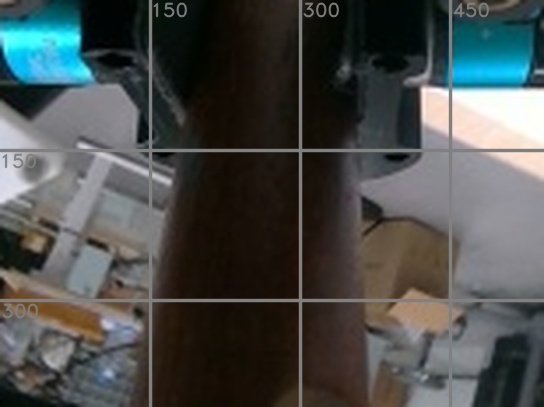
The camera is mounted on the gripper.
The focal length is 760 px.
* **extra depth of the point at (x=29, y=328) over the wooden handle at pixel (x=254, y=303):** 3.9 metres
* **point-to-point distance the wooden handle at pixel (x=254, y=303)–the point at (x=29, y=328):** 4.1 metres
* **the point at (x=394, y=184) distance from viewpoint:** 2.7 metres
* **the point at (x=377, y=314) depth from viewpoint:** 2.9 metres
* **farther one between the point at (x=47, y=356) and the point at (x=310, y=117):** the point at (x=47, y=356)
